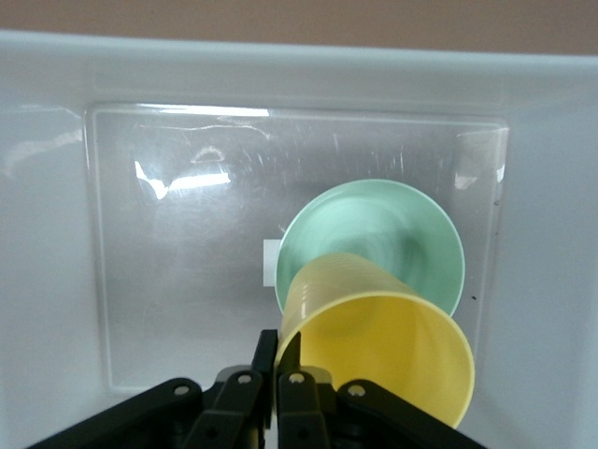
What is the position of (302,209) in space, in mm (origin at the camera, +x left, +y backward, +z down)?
(0, -254, -14)

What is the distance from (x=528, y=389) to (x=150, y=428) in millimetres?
249

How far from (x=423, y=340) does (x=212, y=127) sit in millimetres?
188

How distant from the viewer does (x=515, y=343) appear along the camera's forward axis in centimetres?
25.7

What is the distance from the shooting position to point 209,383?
28.2 cm

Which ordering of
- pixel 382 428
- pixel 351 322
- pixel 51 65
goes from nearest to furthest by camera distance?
pixel 382 428 < pixel 51 65 < pixel 351 322

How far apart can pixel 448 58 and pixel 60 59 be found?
0.582 feet

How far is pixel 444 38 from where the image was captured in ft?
0.81

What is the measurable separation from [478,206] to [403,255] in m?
0.07

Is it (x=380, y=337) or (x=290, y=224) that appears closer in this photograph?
(x=380, y=337)

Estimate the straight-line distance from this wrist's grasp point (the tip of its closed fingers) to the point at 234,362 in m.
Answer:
0.13

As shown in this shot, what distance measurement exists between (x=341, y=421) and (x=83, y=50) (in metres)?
0.18

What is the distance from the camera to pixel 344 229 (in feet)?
0.88

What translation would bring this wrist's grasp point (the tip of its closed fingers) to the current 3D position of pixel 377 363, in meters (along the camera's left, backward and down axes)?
(-0.053, -0.041, 0.014)

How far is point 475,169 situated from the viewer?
264 millimetres

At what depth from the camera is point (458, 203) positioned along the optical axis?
267 mm

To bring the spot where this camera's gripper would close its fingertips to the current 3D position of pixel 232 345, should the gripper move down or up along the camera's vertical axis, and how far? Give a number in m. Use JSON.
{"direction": "down", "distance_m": 0.028}

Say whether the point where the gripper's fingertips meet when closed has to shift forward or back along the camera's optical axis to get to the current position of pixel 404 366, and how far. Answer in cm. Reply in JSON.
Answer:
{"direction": "forward", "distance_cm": 2.7}

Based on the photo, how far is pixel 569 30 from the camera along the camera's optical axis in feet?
0.83

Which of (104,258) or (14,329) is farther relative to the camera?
(104,258)

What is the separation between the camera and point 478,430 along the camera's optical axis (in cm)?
26.7

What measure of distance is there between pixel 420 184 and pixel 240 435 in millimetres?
220

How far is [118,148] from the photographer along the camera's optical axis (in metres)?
0.25

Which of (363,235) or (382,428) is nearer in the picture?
(382,428)

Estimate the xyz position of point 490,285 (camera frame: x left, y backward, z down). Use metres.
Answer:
(-0.146, -0.279, 0.044)

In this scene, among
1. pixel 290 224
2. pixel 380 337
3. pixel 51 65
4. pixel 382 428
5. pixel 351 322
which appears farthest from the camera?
pixel 290 224

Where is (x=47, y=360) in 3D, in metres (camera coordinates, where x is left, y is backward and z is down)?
(0.152, -0.214, 0.079)
